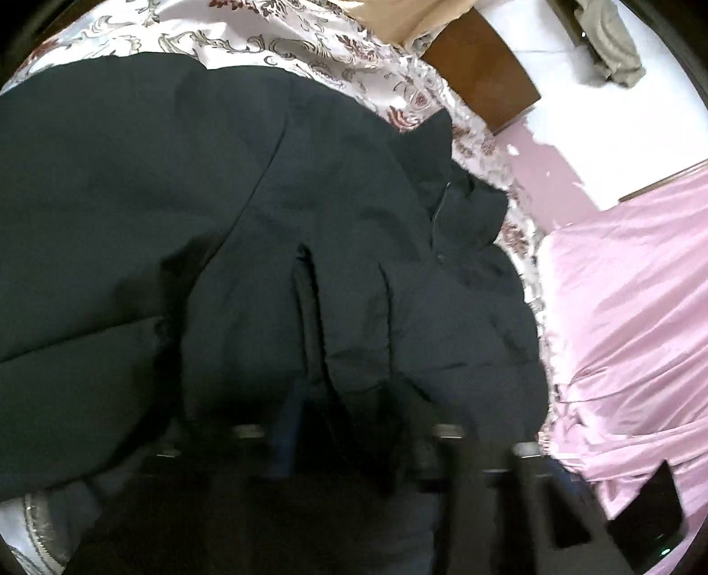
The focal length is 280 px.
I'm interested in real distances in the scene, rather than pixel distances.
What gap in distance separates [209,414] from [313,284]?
0.079 metres

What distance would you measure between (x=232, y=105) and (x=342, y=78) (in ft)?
0.942

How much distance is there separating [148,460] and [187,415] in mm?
33

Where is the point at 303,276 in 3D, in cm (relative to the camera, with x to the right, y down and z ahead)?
(-2.5, -0.6, 13.6)

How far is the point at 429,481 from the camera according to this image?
59 mm

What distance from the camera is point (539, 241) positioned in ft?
2.584

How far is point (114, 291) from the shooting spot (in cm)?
6.2

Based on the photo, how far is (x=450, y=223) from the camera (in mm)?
309

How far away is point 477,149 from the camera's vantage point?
77.1 centimetres

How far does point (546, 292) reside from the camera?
0.669m

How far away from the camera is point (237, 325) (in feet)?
0.352

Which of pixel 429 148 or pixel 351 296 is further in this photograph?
pixel 429 148

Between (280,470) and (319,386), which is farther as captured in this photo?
(319,386)

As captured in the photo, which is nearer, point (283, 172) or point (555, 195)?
point (283, 172)

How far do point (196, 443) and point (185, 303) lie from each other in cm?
5.4

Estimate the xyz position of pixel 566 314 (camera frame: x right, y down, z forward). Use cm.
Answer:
(68.0, 7.0, 68.8)

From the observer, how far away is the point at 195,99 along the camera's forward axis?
0.113 m
